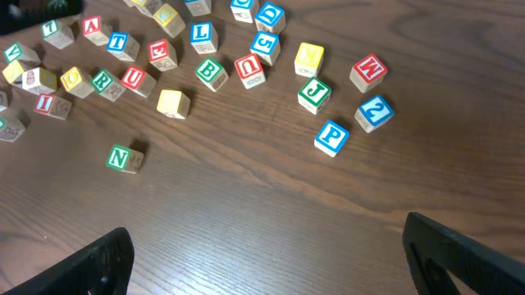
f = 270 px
Does a 1cm opening suffice to grasp the yellow block at <308, 58> across its width? No
I want to know how far the yellow-faced cube at <174, 102> is from the camera. 35.3cm
How far into the scene is the yellow block at <308, 58>, counting from the camera? 33.4cm
